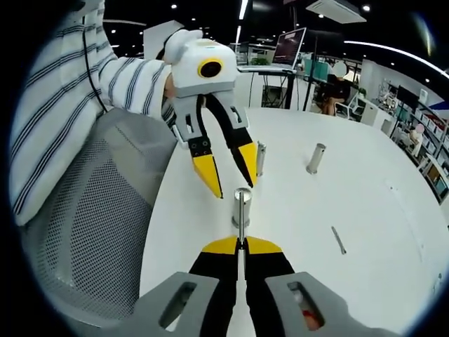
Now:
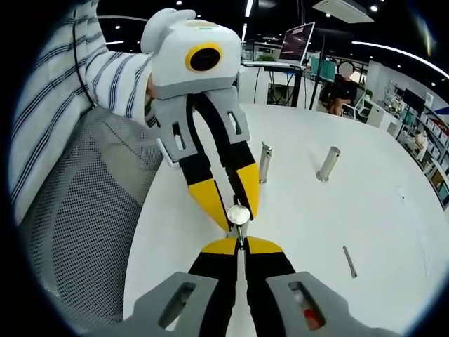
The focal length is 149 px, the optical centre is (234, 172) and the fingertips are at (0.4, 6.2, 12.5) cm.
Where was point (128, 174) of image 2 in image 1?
[138, 177]
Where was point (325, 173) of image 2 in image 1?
[313, 167]
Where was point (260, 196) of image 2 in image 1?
[257, 187]
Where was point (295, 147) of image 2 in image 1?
[286, 145]
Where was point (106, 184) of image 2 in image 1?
[120, 187]
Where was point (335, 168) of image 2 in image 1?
[323, 162]
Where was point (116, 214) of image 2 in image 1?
[128, 215]
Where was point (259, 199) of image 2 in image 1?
[256, 190]
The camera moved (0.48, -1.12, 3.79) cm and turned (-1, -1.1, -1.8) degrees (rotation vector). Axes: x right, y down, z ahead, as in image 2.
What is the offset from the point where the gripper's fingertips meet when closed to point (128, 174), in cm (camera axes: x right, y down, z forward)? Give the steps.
In image 1: (138, 177)
Lens distortion: too large to triangulate
Depth ≈ 23.2 cm
Right of the camera ≈ -20.2 cm
Down from the camera ≈ 0.5 cm
Offset = (right, down, depth) − fingertips = (-20.2, 0.5, 23.2) − (0.4, 6.2, 12.5) = (-20.6, -5.7, 10.7) cm
Between the fingers? no
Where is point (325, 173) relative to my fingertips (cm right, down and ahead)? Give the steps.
In image 1: (313, 167)
Lens distortion: too large to triangulate
Depth ≈ 22.9 cm
Right of the camera ≈ 16.1 cm
Down from the camera ≈ 0.3 cm
Offset = (right, down, depth) − fingertips = (16.1, 0.3, 22.9) − (0.4, 6.2, 12.5) = (15.7, -5.9, 10.4) cm
Between the fingers? no
